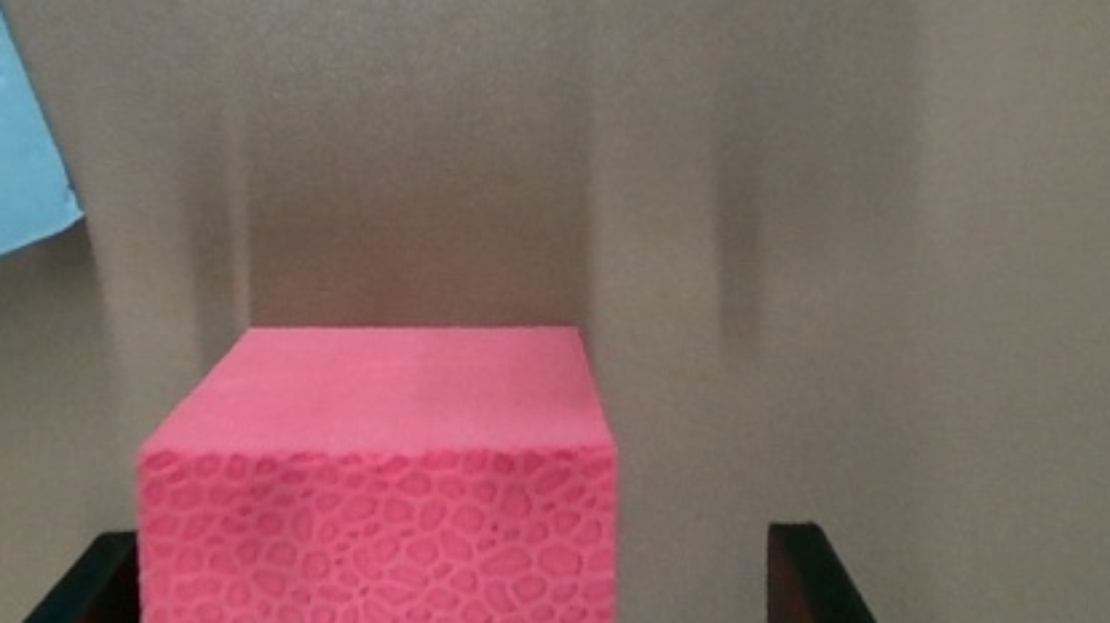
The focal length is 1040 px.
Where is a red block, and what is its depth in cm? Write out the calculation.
Position in the image: (378, 504)
Edges: (143, 566), (613, 566)
Size in pixels = 613 - 143 = 470 px
Real size ~ 5.8 cm
Distance from the camera = focal length * real size / size in pixels = 1040 * 5.8 / 470 = 12.8 cm
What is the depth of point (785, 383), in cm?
19.2
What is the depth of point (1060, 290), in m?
0.19
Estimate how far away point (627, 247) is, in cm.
18.9
